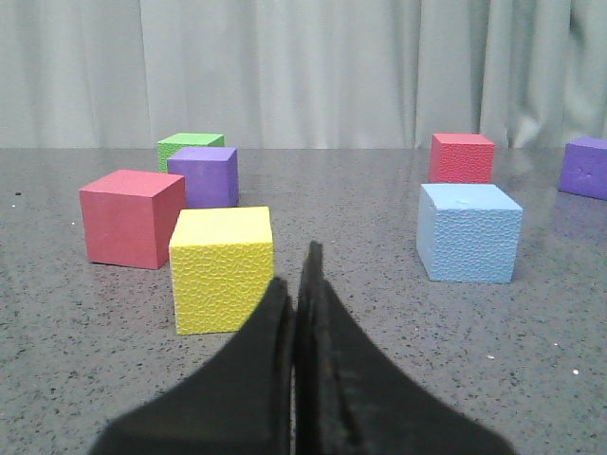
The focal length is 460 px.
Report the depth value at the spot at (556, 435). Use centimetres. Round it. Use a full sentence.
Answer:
The estimated depth of the spot at (556, 435) from the camera is 21cm.
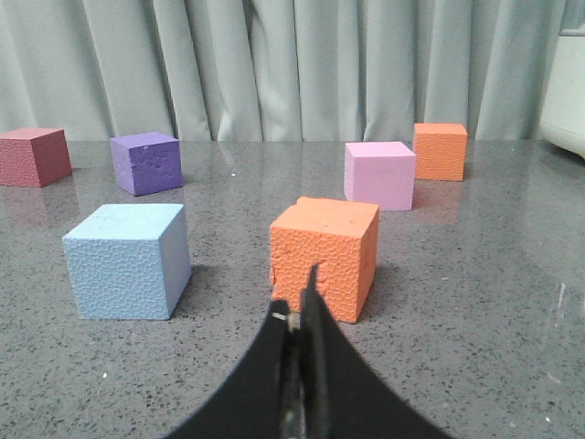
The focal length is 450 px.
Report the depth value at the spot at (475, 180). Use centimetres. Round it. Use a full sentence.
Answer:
The estimated depth of the spot at (475, 180) from the camera is 56cm.
